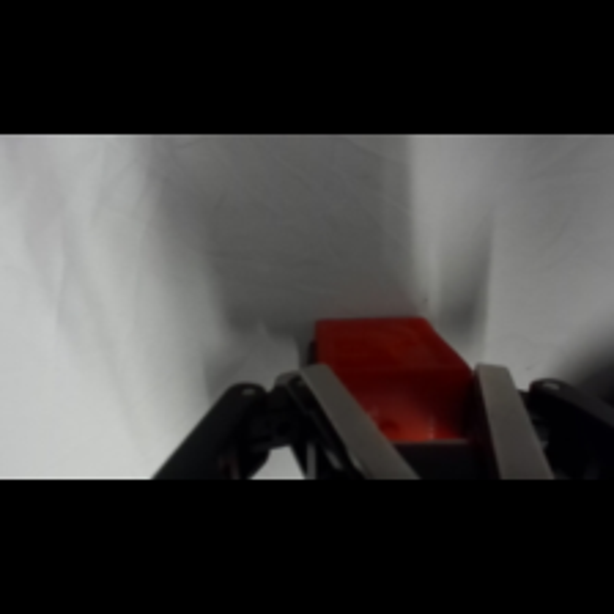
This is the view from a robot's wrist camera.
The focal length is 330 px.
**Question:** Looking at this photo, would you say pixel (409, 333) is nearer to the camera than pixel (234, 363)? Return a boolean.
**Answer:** True

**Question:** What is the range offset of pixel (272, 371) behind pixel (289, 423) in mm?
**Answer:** Approx. 63 millimetres

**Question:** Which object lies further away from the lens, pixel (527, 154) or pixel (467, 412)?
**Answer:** Pixel (527, 154)

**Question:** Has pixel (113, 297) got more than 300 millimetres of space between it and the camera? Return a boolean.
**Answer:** False

